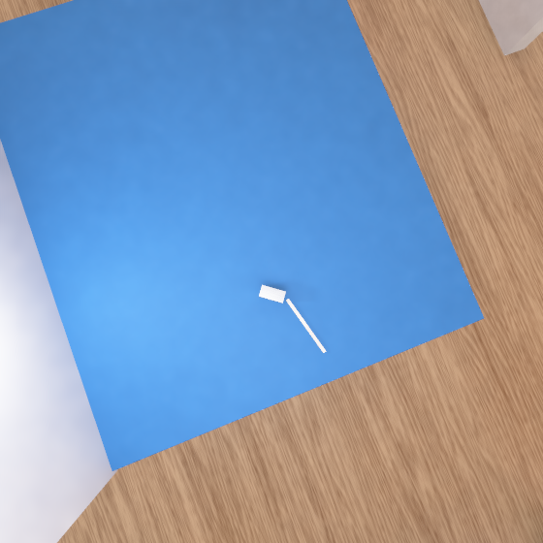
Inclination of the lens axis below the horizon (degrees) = 84
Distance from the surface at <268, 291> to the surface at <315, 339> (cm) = 20.2
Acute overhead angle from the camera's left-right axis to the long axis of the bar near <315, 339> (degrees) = 55
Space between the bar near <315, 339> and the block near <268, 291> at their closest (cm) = 1.0
